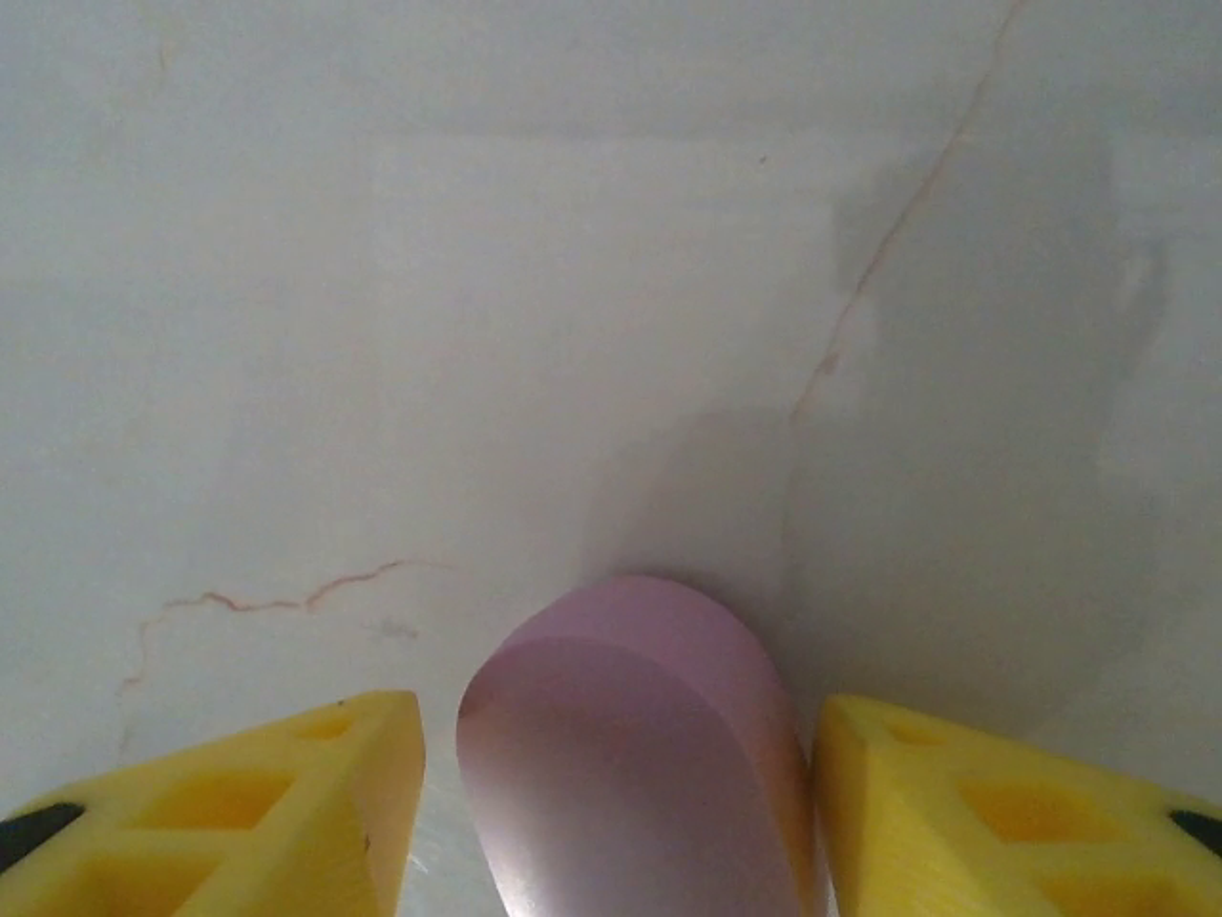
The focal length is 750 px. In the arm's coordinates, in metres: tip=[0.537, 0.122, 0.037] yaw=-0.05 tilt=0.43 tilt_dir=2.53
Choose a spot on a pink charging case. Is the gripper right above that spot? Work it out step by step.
Pink charging case: pixel (642, 747)
Going straight down, the gripper lands at: (618, 727)
Gap right in the picture ≈ 0.007 m
Gap up in the picture ≈ 0.004 m
Picture right, in the arm's axes = (cos(yaw), sin(yaw)) = (cos(-0.05), sin(-0.05)) = (0.999, -0.050)
Picture up, in the arm's axes = (-sin(yaw), cos(yaw)) = (0.050, 0.999)
Move = gap right × picture right + gap up × picture up = 0.007 × (0.999, -0.050) + 0.004 × (0.050, 0.999) = (0.007, 0.004) m
New position = tip + move = (0.537, 0.122) + (0.007, 0.004) = (0.544, 0.126) m
Length of the move = √(0.007² + 0.004²) = 0.008 m
Lined up (within 0.02 m)? 0.008 < 0.02, so yes
